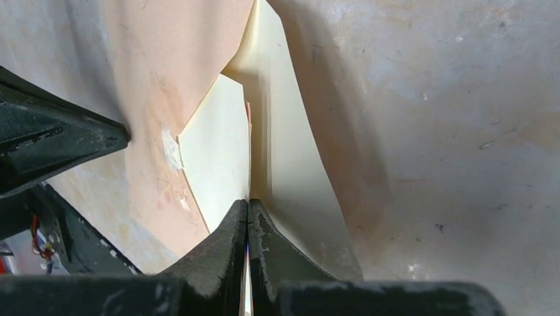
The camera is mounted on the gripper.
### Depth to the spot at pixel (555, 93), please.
8.4 cm.

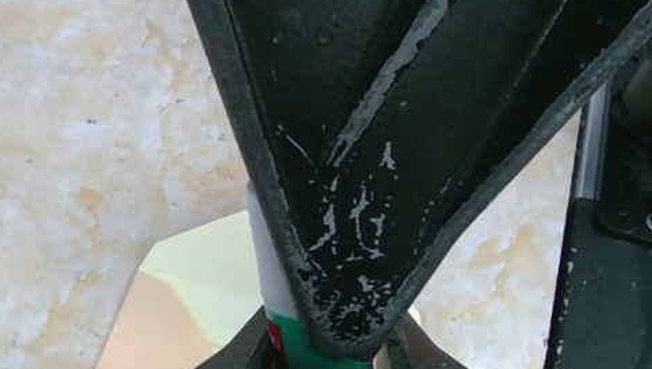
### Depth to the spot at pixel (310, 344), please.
9.7 cm.

